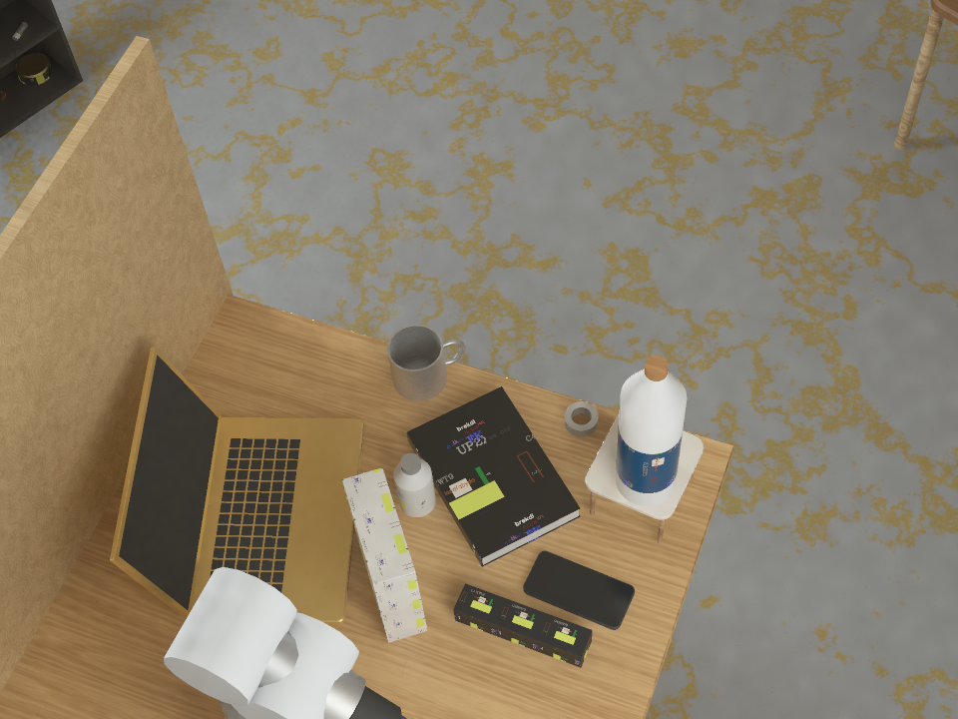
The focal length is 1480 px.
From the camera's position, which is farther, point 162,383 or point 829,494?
point 829,494

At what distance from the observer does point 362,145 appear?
3.52 m

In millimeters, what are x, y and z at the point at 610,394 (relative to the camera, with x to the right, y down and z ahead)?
(276, 75, 3119)

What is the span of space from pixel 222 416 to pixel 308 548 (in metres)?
0.28

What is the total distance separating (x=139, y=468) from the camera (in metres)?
2.11

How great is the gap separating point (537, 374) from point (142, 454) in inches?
47.26

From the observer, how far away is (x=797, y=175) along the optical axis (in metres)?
3.41

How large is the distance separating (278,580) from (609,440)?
1.751 ft

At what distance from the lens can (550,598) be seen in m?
2.18

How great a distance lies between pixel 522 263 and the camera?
331.5cm

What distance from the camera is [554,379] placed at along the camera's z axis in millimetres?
3146

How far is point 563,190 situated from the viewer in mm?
3422

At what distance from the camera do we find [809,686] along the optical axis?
2.76 m

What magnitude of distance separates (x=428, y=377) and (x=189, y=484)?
0.40 m

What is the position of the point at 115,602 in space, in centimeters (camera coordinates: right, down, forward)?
(-54.4, 36.3, 221.7)

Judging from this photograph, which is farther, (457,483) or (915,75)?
(915,75)

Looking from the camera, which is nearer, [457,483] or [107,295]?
[107,295]
